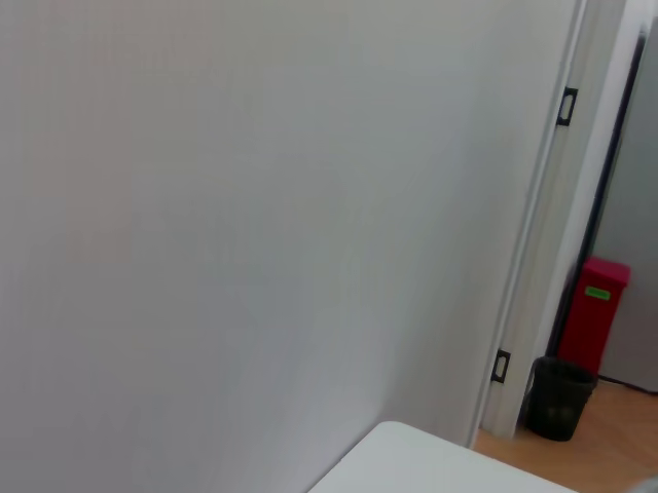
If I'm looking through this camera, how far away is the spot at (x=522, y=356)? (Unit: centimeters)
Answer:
About 205.2 centimeters
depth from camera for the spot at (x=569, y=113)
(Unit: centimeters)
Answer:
About 184.2 centimeters
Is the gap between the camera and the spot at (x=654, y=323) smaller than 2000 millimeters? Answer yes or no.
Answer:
No
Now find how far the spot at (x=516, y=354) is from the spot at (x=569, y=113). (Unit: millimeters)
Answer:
About 780 millimeters
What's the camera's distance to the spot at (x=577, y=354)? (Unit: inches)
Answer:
About 99.1 inches
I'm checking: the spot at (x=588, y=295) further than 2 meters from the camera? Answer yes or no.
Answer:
Yes
